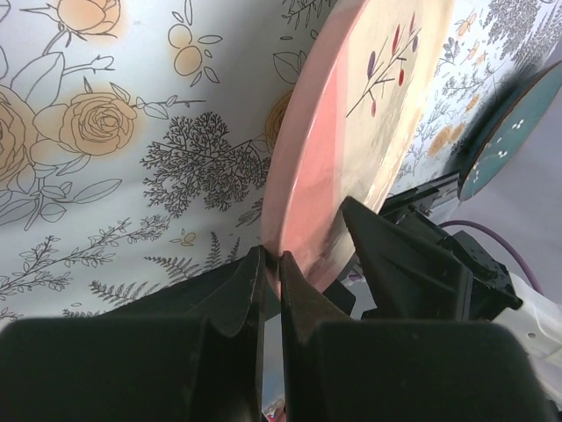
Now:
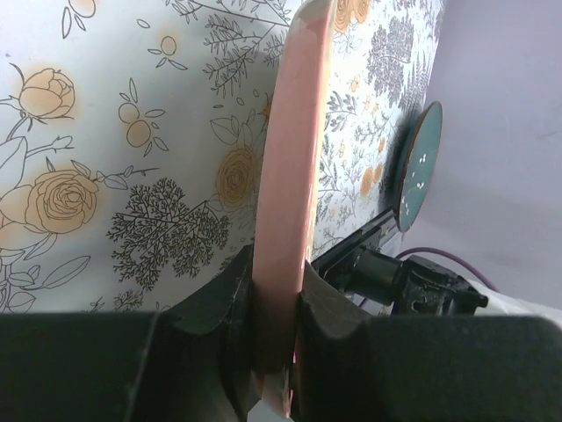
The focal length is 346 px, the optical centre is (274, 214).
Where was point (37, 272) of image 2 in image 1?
[69, 187]
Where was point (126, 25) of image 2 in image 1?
out of view
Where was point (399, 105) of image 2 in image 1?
[513, 58]
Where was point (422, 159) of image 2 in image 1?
[517, 125]
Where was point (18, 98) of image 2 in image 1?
[56, 7]
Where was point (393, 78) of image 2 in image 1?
[520, 22]
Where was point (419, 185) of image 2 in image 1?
[500, 154]
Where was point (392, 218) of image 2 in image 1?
[455, 182]
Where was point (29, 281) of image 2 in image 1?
[61, 195]
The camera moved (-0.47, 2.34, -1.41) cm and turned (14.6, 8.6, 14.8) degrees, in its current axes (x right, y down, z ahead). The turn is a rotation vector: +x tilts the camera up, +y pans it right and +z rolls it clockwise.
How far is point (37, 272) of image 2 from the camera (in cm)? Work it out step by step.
In image 1: (69, 187)
Lens distortion: small
Without the rotation = (69, 187) rotated by (-14.6, -8.6, -14.8) degrees = (-5, 346)
Parallax in y = 346 − 272 = 74 px
Pixels from centre = 346 − 214 = 132 px
Depth = (focal length × move down − pixels from centre × move ahead) / parallax = (346 × 2.34 − 132 × (-1.41)) / 74 = (809.64 − (-186.12)) / 74 = 995.76 / 74 = 13.5 cm
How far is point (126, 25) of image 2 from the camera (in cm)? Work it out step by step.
In image 1: out of view, so can't triangulate
Depth by eye ≈ 13.6 cm
